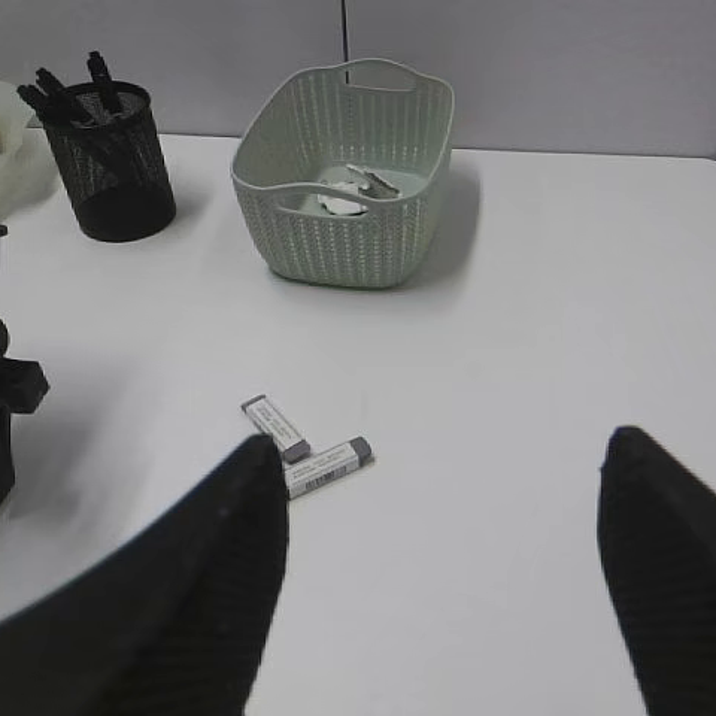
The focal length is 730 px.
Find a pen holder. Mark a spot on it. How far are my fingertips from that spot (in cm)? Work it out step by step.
Where the fingertips would meet: pixel (448, 483), depth ≈ 12.1 cm
Pen holder: pixel (109, 157), depth ≈ 55.0 cm
Ahead = object depth - fingertip depth = 55.0 - 12.1 = 42.9 cm
Right of the fingertips ≈ -25.6 cm
Down from the fingertips ≈ -15.4 cm
Distance = √(ahead² + right² + down²) = √(42.9² + (-25.6)² + (-15.4)²) = 52.3 cm
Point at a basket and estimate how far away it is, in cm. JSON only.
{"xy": [324, 123], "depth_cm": 66.2}
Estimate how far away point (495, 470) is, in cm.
44.3
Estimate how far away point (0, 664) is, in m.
0.063
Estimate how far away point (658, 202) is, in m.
0.671
